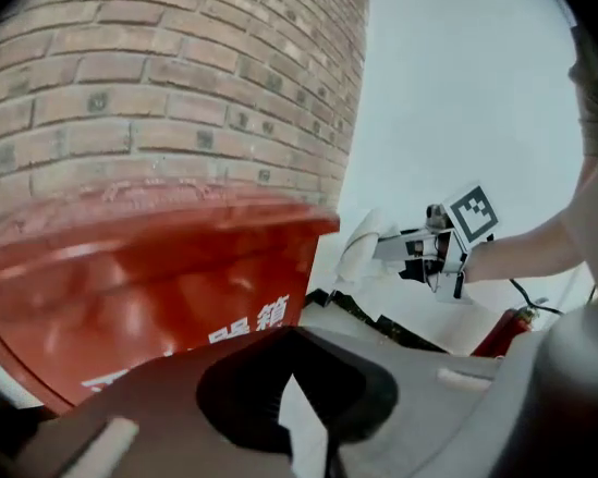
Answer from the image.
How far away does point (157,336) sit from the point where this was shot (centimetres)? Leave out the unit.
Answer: 8.0
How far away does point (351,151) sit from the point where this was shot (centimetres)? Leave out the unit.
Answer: 67.4
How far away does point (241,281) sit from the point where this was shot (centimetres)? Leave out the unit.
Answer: 12.6
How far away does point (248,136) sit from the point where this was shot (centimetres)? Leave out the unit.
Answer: 33.4
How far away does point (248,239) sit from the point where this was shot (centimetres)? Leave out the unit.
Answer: 10.9
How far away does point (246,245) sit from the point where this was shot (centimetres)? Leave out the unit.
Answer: 10.9
